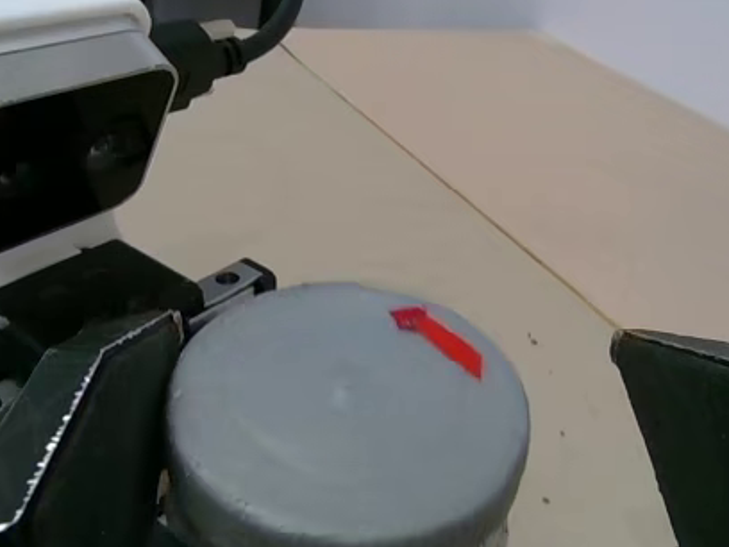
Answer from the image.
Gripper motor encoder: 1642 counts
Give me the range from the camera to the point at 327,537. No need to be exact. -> The camera is separated from the point at 327,537 by 7 centimeters.
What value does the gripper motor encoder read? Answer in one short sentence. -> The gripper motor encoder reads 1642 counts.
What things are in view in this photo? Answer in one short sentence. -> A round grey object with a red mark, two dark gripper fingers, a silver-and-black camera-like device with a cable, and a pale beige surface are in view.
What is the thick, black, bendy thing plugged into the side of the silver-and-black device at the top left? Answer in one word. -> Cable
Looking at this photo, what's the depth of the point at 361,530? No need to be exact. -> The camera's distance to the point at 361,530 comes out to 7 centimeters.
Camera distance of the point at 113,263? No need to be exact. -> From where the picture was taken, the point at 113,263 is about 15 centimeters away.
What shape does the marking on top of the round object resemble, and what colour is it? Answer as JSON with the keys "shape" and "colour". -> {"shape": "arrow", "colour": "red"}
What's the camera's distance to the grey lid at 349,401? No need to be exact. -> The picture puts the grey lid at 349,401 at a depth of 9 centimeters.
